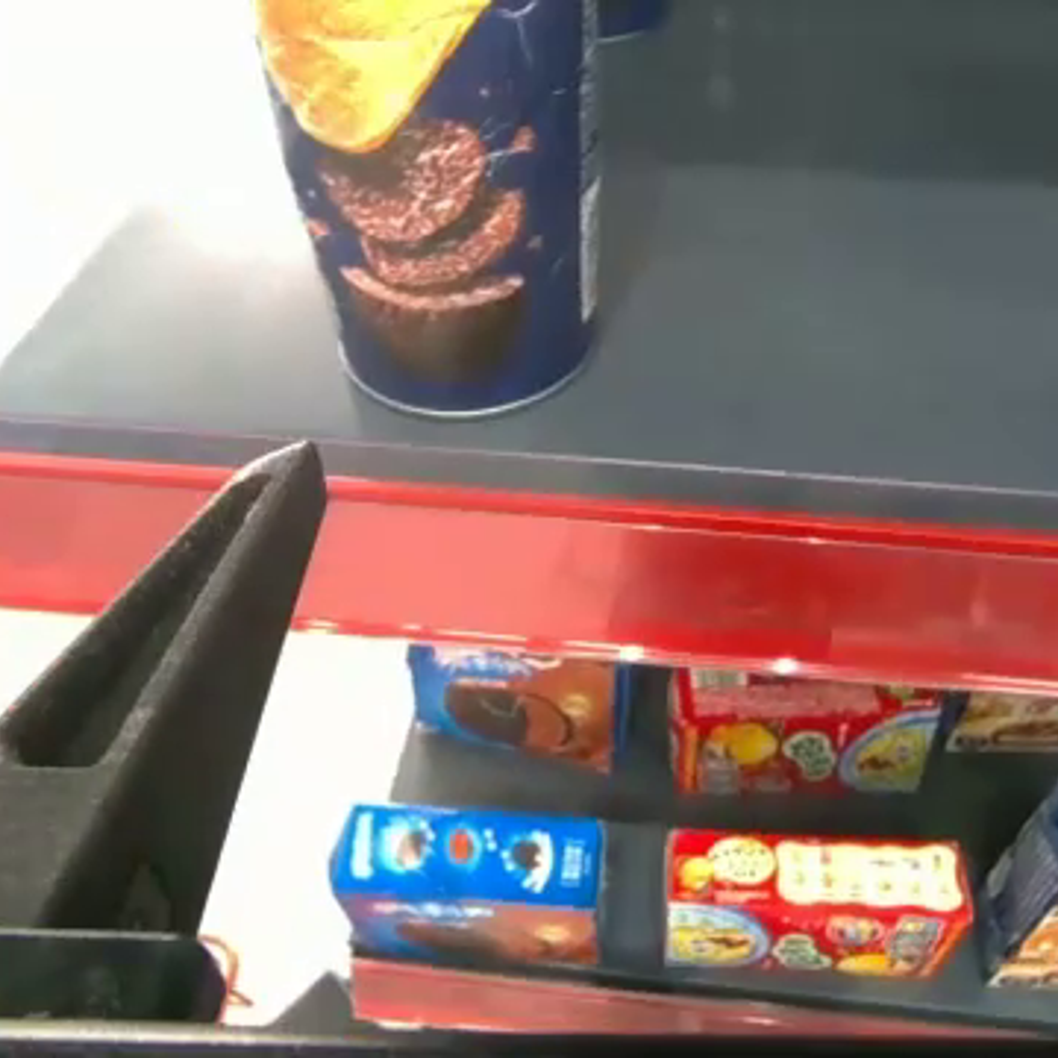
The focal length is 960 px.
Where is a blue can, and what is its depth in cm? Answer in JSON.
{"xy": [433, 89], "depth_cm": 17.0}
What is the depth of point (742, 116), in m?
0.316
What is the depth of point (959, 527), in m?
0.210
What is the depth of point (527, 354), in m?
0.218
